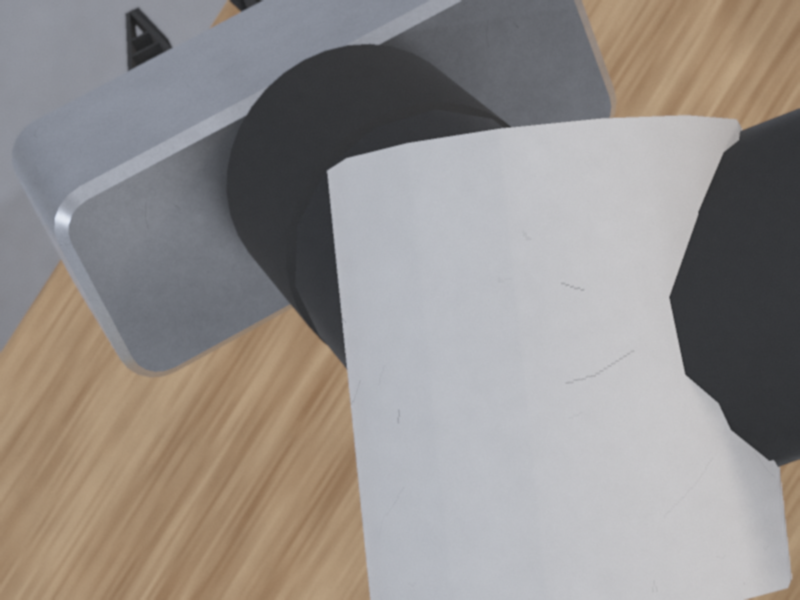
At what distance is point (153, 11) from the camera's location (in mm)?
1604

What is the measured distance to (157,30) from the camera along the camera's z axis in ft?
2.101

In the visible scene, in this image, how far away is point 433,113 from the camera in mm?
470

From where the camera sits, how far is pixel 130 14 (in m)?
0.660

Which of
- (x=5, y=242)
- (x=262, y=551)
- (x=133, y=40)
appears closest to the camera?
(x=133, y=40)

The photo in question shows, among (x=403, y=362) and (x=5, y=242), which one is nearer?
(x=403, y=362)

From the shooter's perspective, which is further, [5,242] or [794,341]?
[5,242]

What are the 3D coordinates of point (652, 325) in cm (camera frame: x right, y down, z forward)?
(4.4, 0.4, 38.8)

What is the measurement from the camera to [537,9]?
1.738 ft

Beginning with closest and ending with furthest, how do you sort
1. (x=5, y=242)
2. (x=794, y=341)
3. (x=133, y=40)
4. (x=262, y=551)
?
(x=794, y=341) < (x=133, y=40) < (x=262, y=551) < (x=5, y=242)

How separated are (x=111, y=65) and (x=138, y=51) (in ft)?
3.239

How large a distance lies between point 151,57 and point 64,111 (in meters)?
0.086

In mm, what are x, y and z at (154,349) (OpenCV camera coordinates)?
(-59, 12, 528)

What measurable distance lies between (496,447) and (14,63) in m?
1.267

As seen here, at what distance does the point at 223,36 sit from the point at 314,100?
0.224 feet

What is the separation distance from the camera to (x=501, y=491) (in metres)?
0.387

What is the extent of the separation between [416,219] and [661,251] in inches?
1.73

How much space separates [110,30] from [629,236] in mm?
1256

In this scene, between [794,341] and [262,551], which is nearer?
[794,341]

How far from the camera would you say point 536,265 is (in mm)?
386

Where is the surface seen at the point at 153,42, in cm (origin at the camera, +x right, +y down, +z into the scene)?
(-7.2, -7.5, 64.2)

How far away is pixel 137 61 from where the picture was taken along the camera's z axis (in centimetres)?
62.9

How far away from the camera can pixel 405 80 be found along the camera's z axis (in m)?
0.489
